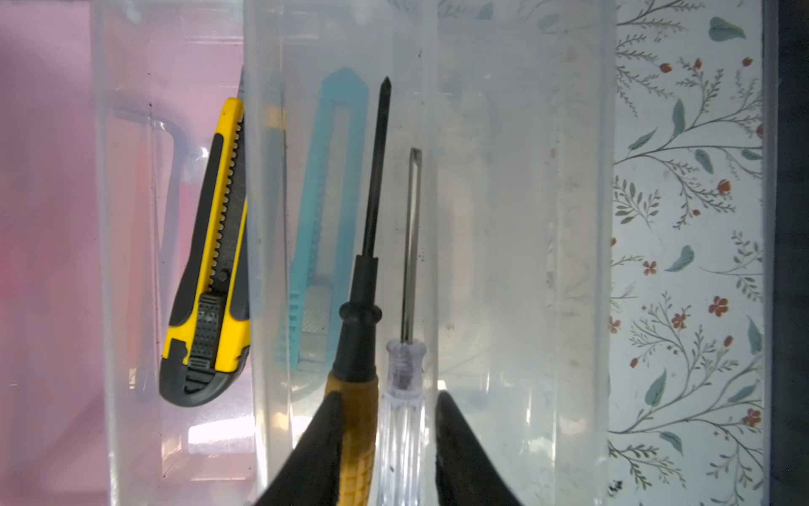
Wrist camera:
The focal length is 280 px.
**To close up the packing gap between the gripper and the yellow-and-black utility knife located at (x=206, y=348), which direction should the yellow-and-black utility knife located at (x=206, y=348) be pushed, as seen from the camera, right or left?**
Right

**If the gripper sweeps from the far right of the camera view to the far left, does it pass the yellow-and-black utility knife located at (x=206, y=348) before or after passing its current position?**
After

